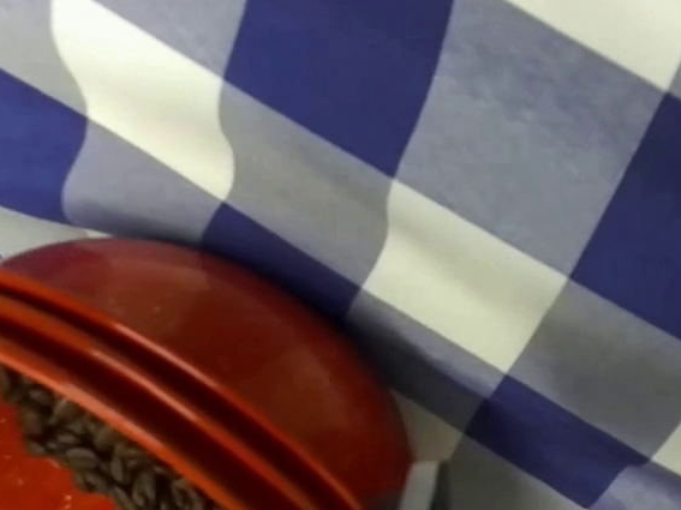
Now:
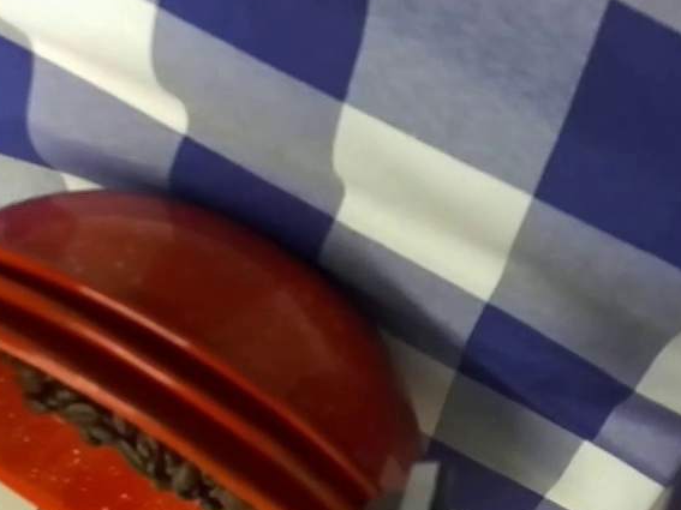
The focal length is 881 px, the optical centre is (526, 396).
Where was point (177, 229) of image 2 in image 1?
[211, 279]
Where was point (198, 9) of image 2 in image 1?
[261, 84]
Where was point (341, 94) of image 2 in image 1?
[391, 170]
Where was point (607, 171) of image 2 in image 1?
[644, 251]
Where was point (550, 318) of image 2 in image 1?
[568, 391]
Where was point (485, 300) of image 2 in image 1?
[504, 371]
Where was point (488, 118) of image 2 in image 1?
[533, 197]
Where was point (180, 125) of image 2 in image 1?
[221, 191]
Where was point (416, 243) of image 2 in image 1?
[445, 311]
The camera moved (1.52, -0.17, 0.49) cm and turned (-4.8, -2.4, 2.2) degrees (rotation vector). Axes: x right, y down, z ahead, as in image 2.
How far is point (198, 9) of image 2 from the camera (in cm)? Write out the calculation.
In image 1: (261, 84)
Lens distortion: small
With the camera's turn undone = (261, 84) rotated by (4.8, 2.4, -2.2) degrees = (279, 13)
Disparity in x = 279 - 198 = 81 px
Pixels from centre = 279 - 526 = -247 px
Depth = (focal length * move right - pixels from centre * move ahead) / disparity = (881 * 1.52 - (-247) * 0.49) / 81 = (1339.12 - (-121.03)) / 81 = 1460.15 / 81 = 18.0 cm
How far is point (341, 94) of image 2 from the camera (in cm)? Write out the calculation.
In image 1: (391, 170)
Lens distortion: small
With the camera's turn undone = (391, 170) rotated by (4.8, 2.4, -2.2) degrees = (415, 96)
Disparity in x = 415 - 341 = 74 px
Pixels from centre = 415 - 526 = -111 px
Depth = (focal length * move right - pixels from centre * move ahead) / disparity = (881 * 1.52 - (-111) * 0.49) / 74 = (1339.12 - (-54.39)) / 74 = 1393.51 / 74 = 18.8 cm
